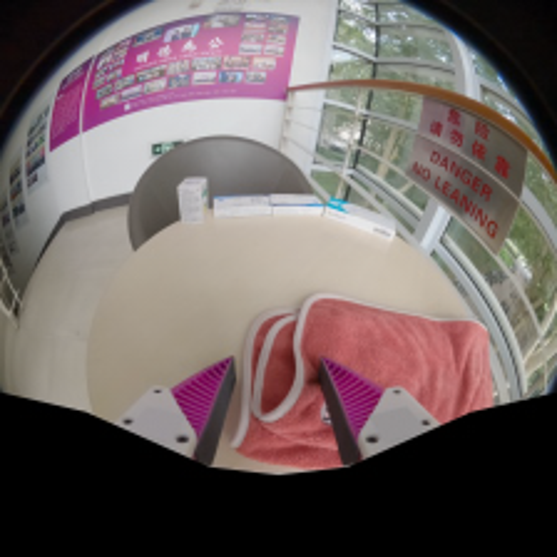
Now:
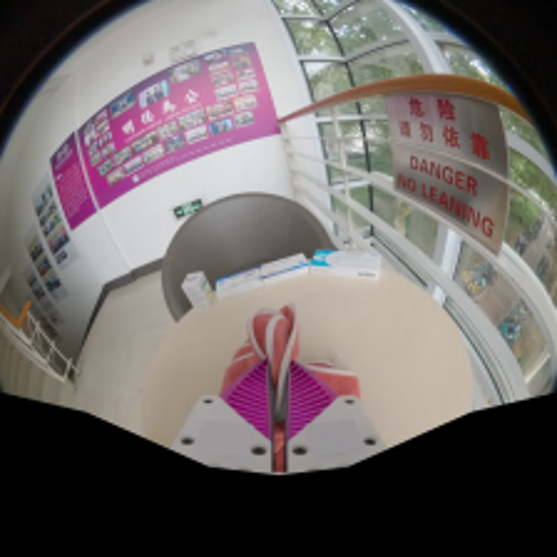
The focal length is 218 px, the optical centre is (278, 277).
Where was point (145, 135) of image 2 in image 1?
[154, 67]
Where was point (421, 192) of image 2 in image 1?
[434, 183]
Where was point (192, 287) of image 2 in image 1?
[191, 190]
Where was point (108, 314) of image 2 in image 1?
[59, 245]
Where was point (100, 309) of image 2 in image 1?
[53, 240]
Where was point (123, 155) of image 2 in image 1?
[125, 82]
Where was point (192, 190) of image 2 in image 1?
[179, 129]
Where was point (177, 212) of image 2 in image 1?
[155, 149]
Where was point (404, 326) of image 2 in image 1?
[421, 287]
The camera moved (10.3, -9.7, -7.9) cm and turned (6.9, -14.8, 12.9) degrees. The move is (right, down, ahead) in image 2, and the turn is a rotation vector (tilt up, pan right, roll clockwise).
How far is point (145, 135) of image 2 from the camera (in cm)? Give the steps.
In image 1: (154, 67)
Lens distortion: too large to triangulate
Depth ≈ 147.1 cm
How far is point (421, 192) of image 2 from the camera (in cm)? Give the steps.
In image 1: (434, 183)
Lens distortion: too large to triangulate
Depth ≈ 44.4 cm
